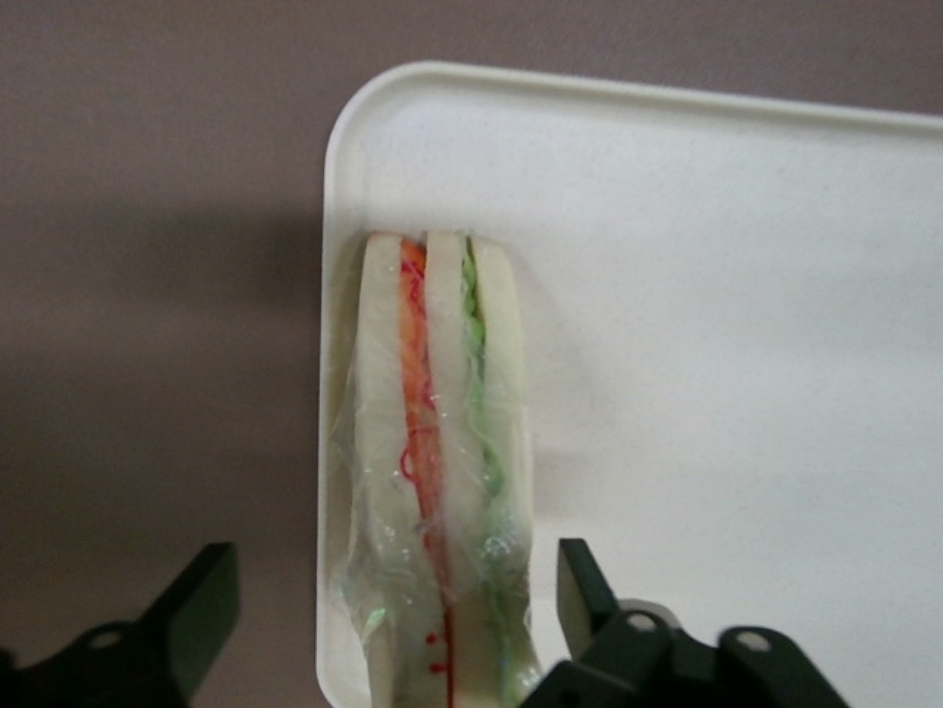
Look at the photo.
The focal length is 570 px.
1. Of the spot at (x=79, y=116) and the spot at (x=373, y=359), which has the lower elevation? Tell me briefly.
The spot at (x=79, y=116) is lower.
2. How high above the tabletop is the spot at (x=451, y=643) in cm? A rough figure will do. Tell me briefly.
Its height is 8 centimeters.
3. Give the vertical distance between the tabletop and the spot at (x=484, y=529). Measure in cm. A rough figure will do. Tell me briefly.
It's 7 centimeters up.
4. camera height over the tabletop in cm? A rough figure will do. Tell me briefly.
The camera is at 20 centimeters.
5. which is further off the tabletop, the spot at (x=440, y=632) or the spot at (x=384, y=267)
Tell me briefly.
The spot at (x=440, y=632) is higher.
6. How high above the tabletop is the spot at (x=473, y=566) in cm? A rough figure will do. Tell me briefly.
Its height is 8 centimeters.
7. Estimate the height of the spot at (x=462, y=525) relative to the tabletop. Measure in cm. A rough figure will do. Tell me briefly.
It's 7 centimeters up.
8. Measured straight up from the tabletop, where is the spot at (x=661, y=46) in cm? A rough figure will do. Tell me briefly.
Its height is 0 centimeters.
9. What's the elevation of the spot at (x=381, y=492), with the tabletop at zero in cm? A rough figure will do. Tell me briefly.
Its height is 7 centimeters.
